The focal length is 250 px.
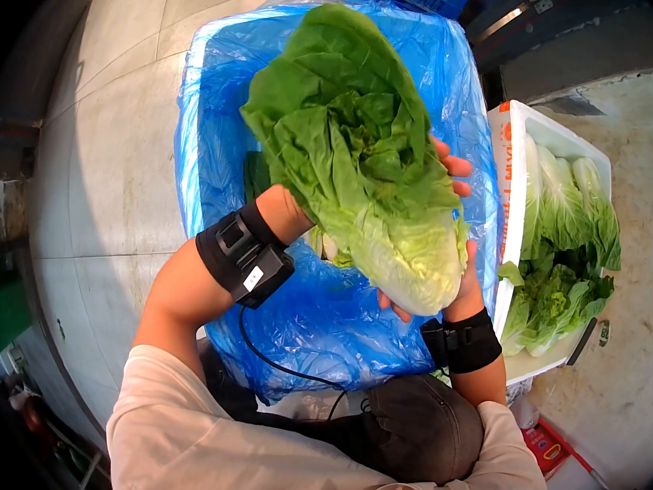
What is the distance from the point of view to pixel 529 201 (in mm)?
339

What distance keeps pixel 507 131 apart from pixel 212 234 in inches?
18.30

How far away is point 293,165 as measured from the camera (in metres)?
0.166

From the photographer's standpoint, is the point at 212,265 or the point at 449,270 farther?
the point at 212,265

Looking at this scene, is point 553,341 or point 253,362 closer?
point 253,362

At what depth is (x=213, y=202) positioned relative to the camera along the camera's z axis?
32.6 centimetres

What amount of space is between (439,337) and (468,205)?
0.627 feet

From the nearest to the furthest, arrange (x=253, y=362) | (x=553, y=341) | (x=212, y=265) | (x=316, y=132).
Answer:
(x=316, y=132)
(x=212, y=265)
(x=253, y=362)
(x=553, y=341)

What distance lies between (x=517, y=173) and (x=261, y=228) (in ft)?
1.289

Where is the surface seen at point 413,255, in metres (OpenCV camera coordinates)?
(0.069, 0.009, 0.190)

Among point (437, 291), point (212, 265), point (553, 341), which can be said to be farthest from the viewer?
point (553, 341)

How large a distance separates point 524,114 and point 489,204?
198mm

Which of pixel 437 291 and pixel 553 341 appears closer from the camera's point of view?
pixel 437 291

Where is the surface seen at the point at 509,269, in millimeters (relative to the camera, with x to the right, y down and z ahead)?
(296, 41, 329)

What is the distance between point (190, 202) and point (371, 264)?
0.233 meters

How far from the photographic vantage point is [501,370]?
0.276 meters

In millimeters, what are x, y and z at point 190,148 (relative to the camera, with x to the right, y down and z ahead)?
(-175, -119, 265)

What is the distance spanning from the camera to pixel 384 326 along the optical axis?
35.2 centimetres

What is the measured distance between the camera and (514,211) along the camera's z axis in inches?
12.65

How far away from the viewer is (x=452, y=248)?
0.209 m

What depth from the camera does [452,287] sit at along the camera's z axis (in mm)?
226

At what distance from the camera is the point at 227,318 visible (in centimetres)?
31.6

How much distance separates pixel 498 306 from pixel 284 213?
38.0 cm
